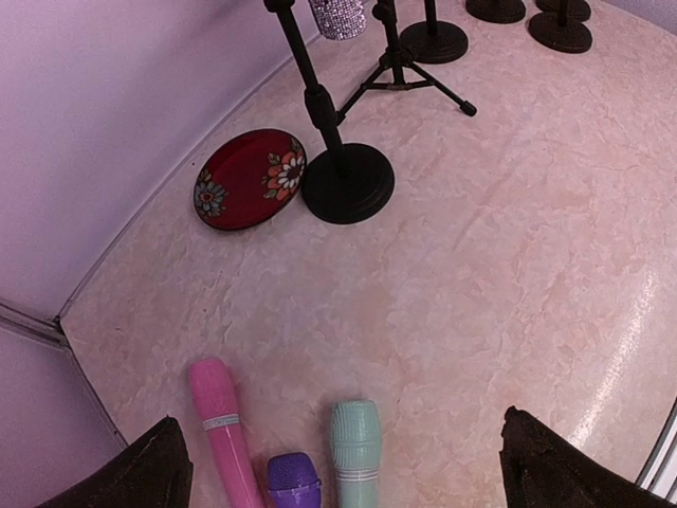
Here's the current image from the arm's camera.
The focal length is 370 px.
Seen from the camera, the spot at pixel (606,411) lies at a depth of 270 millimetres.
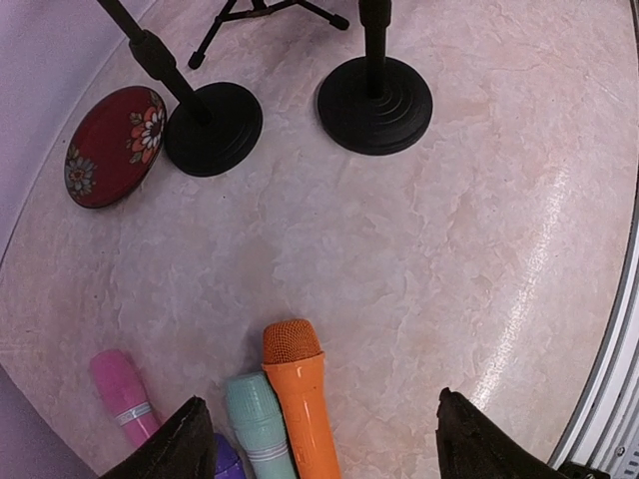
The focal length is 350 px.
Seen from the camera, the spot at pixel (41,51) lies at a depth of 323 millimetres.
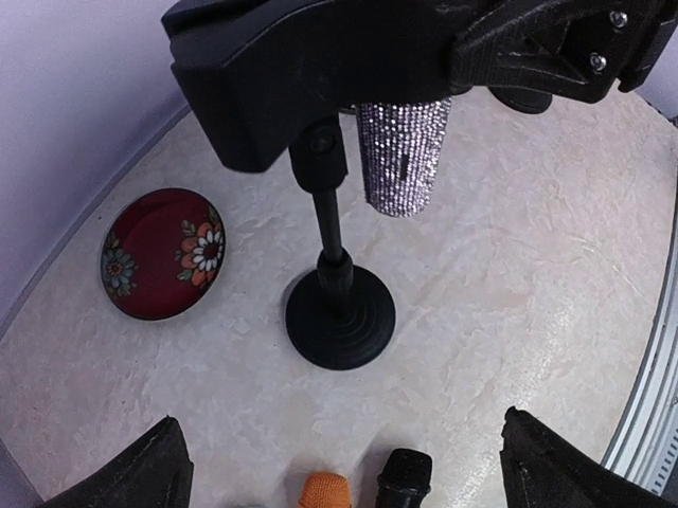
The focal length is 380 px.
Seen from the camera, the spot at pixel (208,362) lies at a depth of 362 millimetres.
